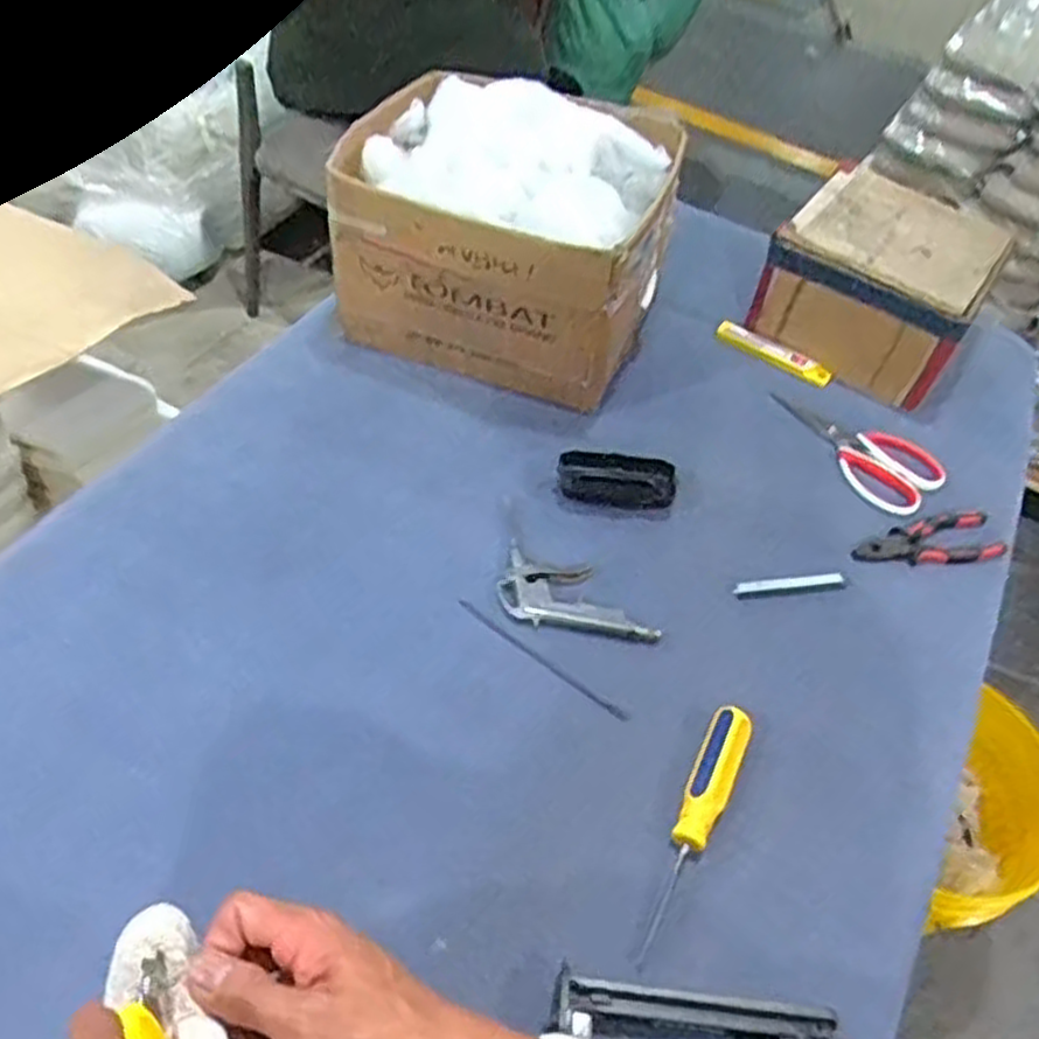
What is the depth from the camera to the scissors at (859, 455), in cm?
92.8
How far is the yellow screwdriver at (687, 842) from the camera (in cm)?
64.4
